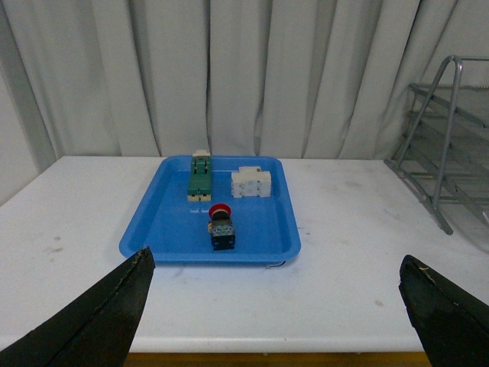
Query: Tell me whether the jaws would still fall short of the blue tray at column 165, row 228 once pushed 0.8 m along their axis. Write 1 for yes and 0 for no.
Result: 0
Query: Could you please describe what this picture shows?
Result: A robot gripper's dark fingers reach toward a white surface with a few small objects on a blue mat or tray, in front of a pale curtain.
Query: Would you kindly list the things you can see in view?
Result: I can see a blue mat or tray, a green object, a white blocky object, a black and red object, a white surface, a pale curtain, a metal rack and two dark gripper fingers.
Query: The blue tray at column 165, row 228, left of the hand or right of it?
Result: left
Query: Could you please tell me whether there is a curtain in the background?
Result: Yes, there is a pale curtain in the background.
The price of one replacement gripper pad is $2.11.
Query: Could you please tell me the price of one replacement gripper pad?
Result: One replacement gripper pad costs $2.11.
